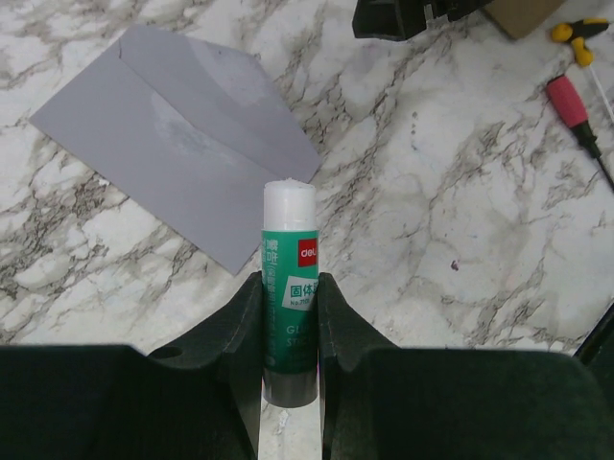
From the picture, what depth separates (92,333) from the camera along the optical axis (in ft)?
0.953

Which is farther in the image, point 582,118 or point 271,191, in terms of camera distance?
point 582,118

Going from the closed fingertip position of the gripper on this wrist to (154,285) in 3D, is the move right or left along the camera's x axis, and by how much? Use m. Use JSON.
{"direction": "left", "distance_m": 0.120}

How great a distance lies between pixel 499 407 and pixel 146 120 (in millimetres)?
360

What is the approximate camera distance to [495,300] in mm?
354

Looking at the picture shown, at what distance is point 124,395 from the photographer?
0.032 m

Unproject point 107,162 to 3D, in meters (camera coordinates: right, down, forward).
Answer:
(-0.172, -0.061, 0.317)

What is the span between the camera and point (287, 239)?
12.0 centimetres

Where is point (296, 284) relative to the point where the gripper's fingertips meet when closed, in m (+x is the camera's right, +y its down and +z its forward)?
(0.002, -0.003, -0.027)

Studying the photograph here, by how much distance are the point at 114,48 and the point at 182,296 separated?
0.237 meters

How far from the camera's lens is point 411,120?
0.380m

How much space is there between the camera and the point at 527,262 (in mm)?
368

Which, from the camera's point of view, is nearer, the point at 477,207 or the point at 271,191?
the point at 271,191

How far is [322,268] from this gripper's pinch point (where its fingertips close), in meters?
0.184

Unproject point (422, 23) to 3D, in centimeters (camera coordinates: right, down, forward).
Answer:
(7.4, -13.9, 24.6)

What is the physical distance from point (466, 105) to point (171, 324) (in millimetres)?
360

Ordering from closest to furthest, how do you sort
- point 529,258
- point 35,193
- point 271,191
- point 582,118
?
1. point 271,191
2. point 35,193
3. point 529,258
4. point 582,118

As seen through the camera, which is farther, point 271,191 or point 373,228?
point 373,228

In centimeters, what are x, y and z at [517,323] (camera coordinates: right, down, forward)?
(19.6, 8.4, 35.3)

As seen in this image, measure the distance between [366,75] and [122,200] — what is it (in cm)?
26.3

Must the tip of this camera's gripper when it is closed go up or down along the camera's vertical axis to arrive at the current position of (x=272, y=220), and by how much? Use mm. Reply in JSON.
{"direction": "up", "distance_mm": 23}

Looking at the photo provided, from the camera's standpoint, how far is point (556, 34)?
1.398 ft

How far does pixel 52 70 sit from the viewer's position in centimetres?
32.9

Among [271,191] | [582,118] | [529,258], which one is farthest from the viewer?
[582,118]

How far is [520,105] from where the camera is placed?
408 millimetres

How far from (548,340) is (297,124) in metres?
0.315

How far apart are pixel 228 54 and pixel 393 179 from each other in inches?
7.80
